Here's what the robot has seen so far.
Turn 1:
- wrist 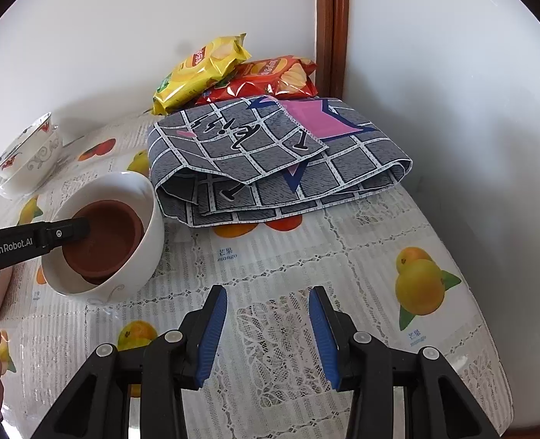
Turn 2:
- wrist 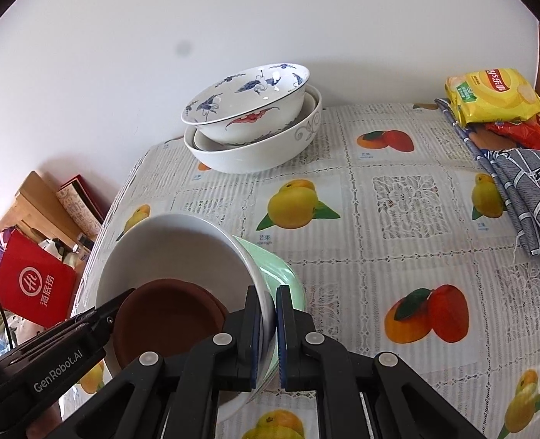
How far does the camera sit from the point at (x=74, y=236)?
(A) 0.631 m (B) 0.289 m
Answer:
(A)
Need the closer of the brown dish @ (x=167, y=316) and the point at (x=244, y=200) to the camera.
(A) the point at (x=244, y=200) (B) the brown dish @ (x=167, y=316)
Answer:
(B)
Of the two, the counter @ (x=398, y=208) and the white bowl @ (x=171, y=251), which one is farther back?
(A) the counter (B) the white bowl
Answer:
(A)
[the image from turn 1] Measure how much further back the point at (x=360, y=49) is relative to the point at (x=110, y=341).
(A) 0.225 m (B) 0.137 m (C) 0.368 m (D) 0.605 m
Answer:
(A)
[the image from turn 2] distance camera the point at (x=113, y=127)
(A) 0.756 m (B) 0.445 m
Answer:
(B)
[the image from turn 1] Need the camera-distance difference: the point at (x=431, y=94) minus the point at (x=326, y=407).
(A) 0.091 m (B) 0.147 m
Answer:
(B)
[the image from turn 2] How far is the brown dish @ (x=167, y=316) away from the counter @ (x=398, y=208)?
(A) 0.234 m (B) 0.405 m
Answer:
(A)
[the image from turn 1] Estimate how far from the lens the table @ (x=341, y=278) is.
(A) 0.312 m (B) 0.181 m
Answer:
(B)
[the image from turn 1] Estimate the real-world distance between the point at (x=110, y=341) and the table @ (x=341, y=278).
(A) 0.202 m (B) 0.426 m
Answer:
(A)
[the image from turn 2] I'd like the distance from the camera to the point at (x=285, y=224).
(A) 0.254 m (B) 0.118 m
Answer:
(A)
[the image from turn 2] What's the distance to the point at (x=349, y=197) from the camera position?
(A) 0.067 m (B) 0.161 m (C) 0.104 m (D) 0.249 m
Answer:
(D)
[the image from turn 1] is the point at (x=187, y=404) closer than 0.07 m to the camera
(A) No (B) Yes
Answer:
(A)
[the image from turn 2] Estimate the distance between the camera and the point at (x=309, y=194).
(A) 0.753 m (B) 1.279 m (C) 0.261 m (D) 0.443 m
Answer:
(C)
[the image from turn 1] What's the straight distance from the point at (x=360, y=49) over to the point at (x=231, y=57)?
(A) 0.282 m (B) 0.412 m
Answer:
(A)
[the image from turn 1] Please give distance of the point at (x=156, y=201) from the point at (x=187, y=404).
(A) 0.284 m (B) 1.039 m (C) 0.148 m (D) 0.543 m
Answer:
(C)
